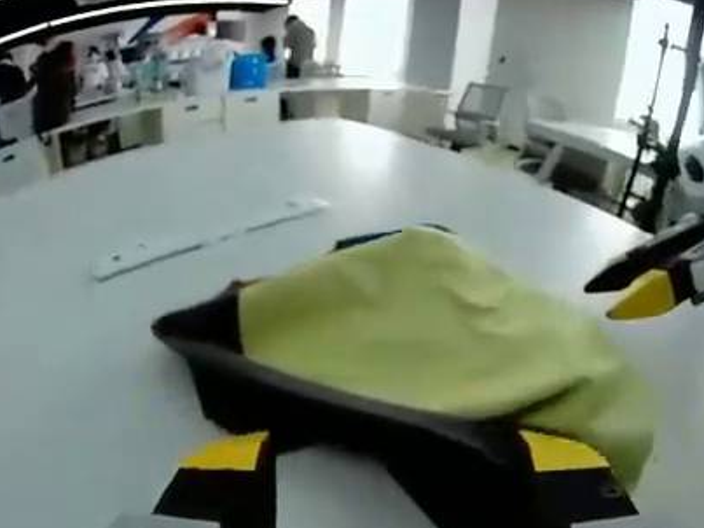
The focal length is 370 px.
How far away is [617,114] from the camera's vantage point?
316.8cm

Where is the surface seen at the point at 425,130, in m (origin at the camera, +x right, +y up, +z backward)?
(0.672, 1.275, -3.317)

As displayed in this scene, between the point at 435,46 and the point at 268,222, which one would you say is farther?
the point at 435,46

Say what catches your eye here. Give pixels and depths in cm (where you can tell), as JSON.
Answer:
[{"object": "long white strip", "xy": [208, 240], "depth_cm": 39.2}, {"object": "white table", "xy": [6, 378]}, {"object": "garment", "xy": [427, 333]}]

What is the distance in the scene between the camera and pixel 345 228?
43.1 cm

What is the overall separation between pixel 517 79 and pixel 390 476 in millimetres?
4906

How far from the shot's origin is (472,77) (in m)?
3.725

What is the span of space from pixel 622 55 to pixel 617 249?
428.5 centimetres

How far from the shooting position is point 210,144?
782 millimetres

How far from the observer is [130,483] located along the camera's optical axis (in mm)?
154

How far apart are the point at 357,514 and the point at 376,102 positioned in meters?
3.039

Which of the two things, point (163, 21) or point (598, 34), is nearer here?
point (598, 34)

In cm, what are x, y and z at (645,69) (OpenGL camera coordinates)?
(315.7, 226.2, -271.8)

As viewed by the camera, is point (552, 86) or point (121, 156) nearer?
point (121, 156)

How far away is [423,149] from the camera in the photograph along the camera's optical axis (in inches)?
31.44

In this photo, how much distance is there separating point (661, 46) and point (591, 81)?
291.1 cm

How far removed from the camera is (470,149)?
3064 millimetres

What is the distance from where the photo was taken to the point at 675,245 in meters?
0.211
